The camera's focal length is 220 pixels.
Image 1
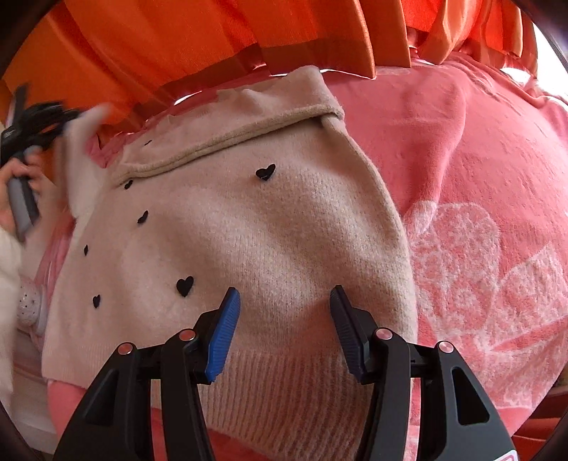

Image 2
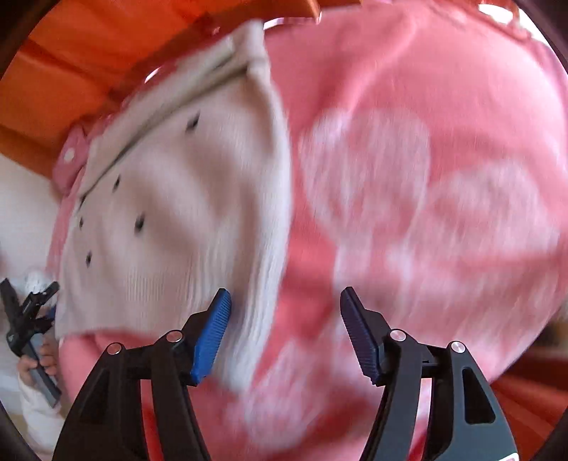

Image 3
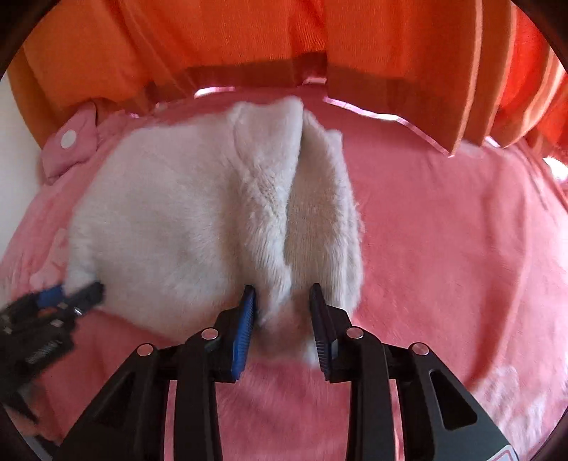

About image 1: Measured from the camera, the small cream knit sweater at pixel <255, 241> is 159mm away.
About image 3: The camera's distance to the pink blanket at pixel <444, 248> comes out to 168mm.
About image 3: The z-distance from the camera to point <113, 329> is 136mm.
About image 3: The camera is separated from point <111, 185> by 145mm.
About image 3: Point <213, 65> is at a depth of 298mm.
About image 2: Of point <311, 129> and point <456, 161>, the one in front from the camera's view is point <456, 161>.
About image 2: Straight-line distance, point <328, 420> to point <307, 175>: 158mm.
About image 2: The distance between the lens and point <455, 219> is 102mm.
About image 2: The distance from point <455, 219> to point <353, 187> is 68mm.
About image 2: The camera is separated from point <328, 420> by 94mm.
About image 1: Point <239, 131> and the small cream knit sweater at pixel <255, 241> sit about 147mm from each other.
